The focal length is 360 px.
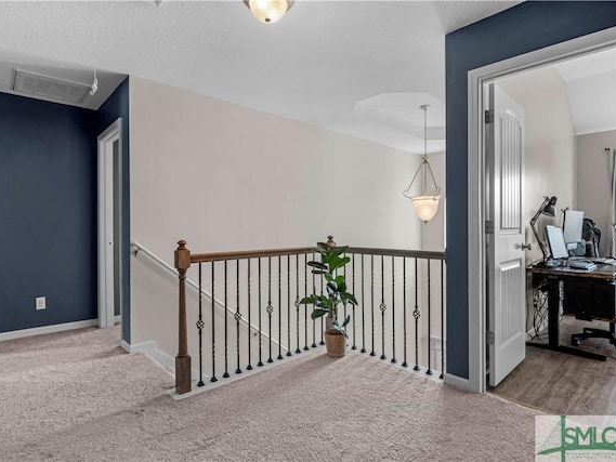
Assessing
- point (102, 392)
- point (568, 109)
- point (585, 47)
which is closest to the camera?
point (585, 47)

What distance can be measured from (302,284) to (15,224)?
3049 mm

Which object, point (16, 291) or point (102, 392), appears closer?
point (102, 392)

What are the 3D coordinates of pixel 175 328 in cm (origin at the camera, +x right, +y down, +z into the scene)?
(-123, 91, 336)

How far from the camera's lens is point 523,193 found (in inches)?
117

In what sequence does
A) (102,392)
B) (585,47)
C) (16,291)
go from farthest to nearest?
(16,291)
(102,392)
(585,47)

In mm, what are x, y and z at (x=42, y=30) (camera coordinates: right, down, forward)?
(-1710, -1290, 2307)

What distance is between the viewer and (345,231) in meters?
5.19

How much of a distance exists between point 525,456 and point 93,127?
453cm

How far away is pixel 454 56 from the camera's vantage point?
95.4 inches

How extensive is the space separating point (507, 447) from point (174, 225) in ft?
9.49

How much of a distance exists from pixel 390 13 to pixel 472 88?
691mm

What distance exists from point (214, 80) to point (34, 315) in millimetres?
2869

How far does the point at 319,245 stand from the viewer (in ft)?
10.1

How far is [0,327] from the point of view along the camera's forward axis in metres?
3.35

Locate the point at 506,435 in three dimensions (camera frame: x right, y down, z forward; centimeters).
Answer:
(101, 105, 189)

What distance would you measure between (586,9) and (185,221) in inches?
125

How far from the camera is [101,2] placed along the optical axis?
2.05m

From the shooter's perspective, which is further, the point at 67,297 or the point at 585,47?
the point at 67,297

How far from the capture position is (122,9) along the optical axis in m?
2.11

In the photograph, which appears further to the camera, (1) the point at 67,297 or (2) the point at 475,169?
(1) the point at 67,297

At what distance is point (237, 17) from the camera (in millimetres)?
2215

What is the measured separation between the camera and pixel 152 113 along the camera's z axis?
3.17 metres
